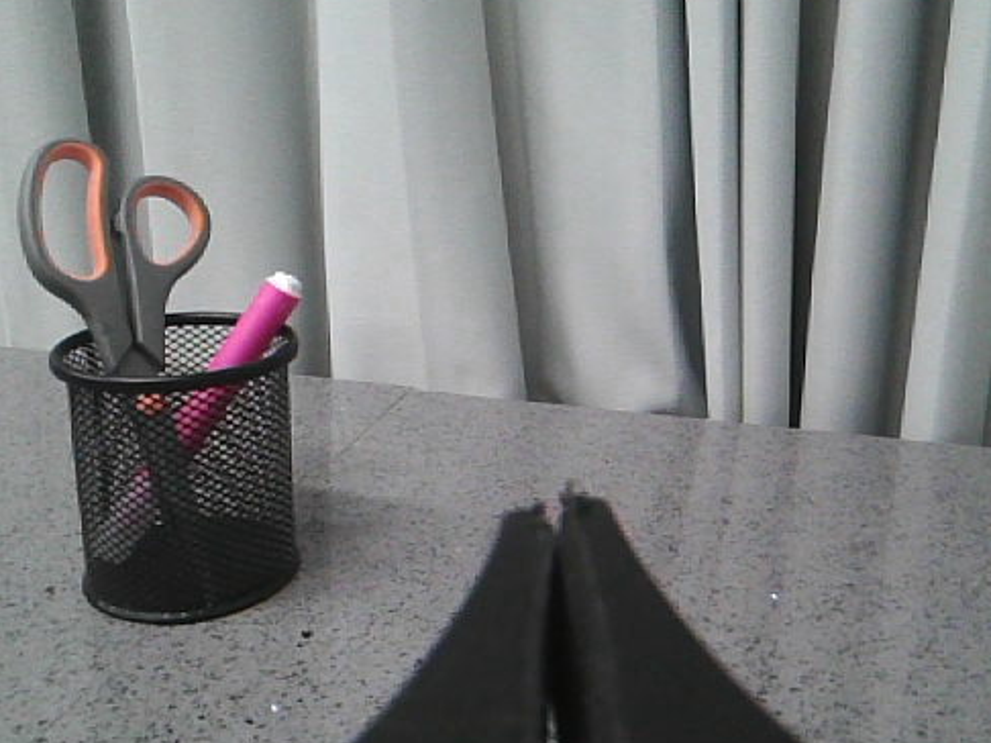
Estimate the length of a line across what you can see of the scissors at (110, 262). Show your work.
Physical size ≈ 6.1 cm
Edge pixels: (20, 230), (171, 284)
Size in the image = √((171 − 20)² + (284 − 230)²) = 160 px
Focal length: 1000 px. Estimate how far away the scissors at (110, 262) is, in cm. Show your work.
Depth = focal length × physical size / size in the image = 1000 × 6.1 / 160 = 38.1 cm
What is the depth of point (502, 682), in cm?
7.7
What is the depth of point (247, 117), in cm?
63.0
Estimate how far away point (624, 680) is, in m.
0.08
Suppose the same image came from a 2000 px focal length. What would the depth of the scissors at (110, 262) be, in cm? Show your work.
Depth = focal length × physical size / size in the image = 2000 × 6.1 / 160 = 76.2 cm
